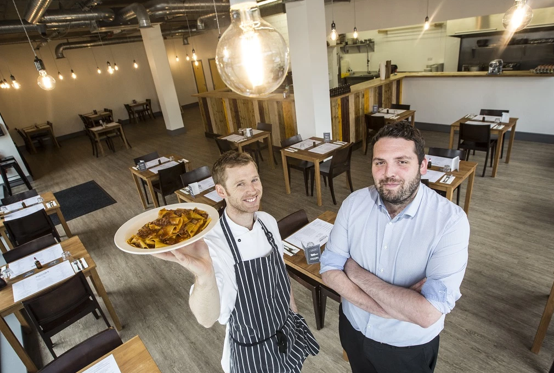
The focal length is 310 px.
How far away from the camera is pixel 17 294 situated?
263 centimetres

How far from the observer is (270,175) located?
6.54 m

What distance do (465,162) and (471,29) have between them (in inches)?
260

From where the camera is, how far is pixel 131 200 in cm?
623

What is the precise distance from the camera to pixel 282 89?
8.39m

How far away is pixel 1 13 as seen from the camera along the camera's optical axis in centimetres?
786

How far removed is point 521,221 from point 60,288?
5220 mm

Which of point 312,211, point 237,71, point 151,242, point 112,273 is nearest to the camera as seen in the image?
point 237,71

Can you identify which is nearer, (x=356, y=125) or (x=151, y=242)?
(x=151, y=242)

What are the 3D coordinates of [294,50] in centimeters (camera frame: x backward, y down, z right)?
(-576, -246, 33)

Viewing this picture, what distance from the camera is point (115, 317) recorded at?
3174 mm

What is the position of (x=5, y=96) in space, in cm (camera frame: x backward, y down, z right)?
(-1115, -303, -921)

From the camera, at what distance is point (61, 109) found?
12249 millimetres

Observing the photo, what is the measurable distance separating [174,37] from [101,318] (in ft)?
46.0

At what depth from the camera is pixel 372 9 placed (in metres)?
8.26

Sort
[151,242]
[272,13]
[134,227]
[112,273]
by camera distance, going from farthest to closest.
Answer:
[272,13] > [112,273] > [134,227] > [151,242]

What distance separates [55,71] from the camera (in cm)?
1195

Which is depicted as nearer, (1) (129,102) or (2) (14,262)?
(2) (14,262)

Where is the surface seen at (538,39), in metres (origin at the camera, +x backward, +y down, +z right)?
(-7.03, -3.36, 5.99)

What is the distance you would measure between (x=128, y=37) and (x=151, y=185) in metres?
10.7

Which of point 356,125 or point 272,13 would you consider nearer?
point 356,125

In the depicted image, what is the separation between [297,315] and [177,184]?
3757mm

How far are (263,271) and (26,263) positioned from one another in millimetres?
2615
